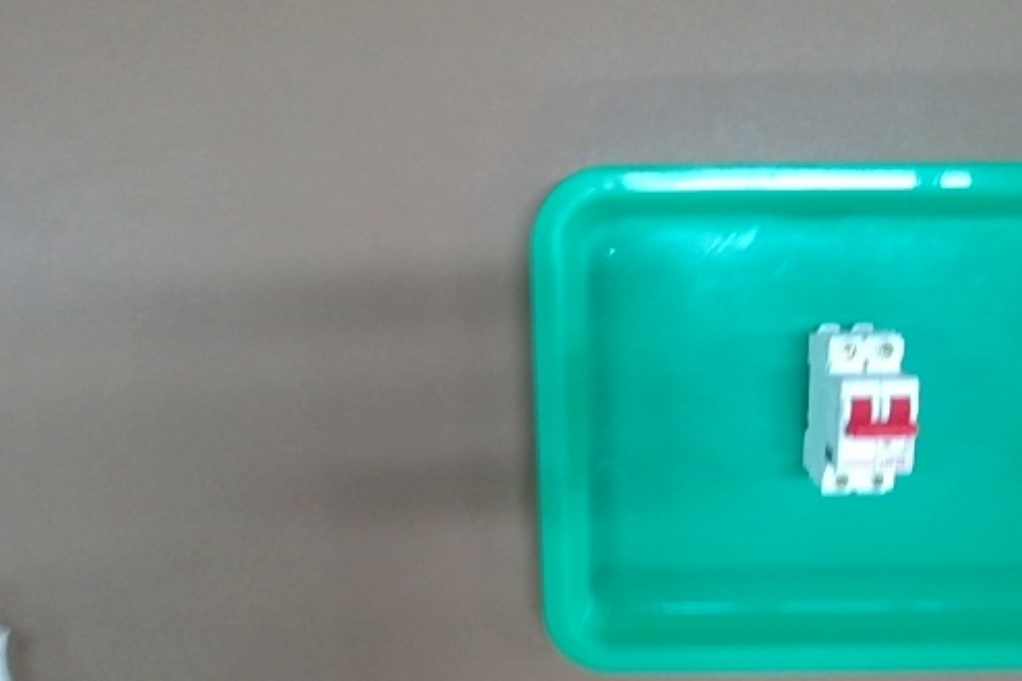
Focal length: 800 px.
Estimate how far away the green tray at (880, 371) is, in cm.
41.8
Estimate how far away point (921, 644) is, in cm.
43.9
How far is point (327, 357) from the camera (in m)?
0.42
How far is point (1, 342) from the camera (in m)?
0.42
